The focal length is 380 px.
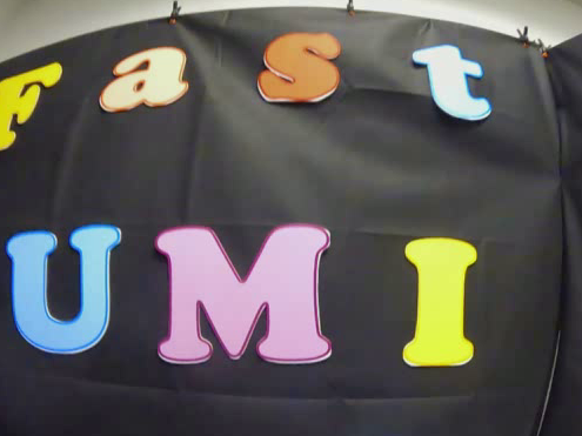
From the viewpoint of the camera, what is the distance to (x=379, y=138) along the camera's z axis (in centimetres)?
86.4

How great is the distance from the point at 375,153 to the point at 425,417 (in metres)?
0.679

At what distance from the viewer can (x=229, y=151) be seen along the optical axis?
0.856 m

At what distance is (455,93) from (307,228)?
0.558 metres

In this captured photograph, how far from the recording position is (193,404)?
67.4cm

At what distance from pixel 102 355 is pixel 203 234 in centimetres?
36.9

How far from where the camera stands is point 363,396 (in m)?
0.684

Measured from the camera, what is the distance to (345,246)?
785 mm

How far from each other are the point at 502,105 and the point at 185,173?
0.804 m

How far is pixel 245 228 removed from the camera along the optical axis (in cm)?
79.9

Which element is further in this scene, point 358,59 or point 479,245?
point 358,59

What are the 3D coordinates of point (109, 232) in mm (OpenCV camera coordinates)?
(-401, 17, 792)

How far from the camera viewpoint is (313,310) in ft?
2.438

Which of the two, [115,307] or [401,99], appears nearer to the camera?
[115,307]

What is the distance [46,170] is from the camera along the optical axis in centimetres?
84.6

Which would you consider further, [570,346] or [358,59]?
[358,59]

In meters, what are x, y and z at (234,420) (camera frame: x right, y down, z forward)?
(-0.126, 0.454, 0.665)

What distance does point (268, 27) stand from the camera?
0.982 metres

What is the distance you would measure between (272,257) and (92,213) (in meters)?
0.436

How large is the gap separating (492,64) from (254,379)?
43.79 inches

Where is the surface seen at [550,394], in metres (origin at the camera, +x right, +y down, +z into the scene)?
(0.606, 0.443, 0.655)
